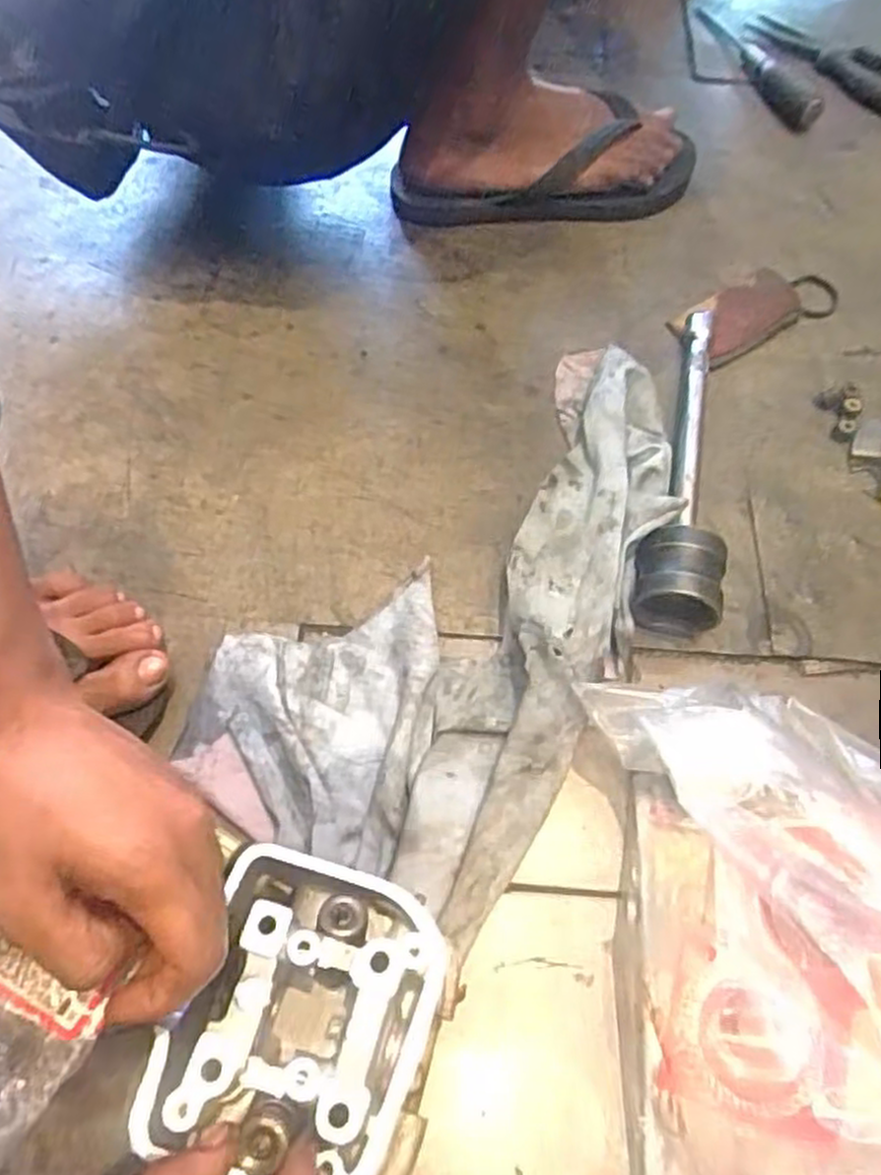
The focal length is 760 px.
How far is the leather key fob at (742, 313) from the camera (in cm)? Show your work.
Edge pixels: (678, 340), (815, 275)
Real span parallel to the image plane: about 11.6 cm
Apparent span = sqrt((815 - 678)^2 + (340 - 275)^2) = 152 px
Depth = focal length * real span / apparent span = 760 * 11.6 / 152 = 58.0 cm
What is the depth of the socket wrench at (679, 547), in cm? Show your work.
Edge pixels: (701, 307), (672, 638)
Real span parallel to the image plane: about 21.7 cm
Apparent span = sqrt((701 - 672)^2 + (638 - 307)^2) = 332 px
Depth = focal length * real span / apparent span = 760 * 21.7 / 332 = 49.7 cm
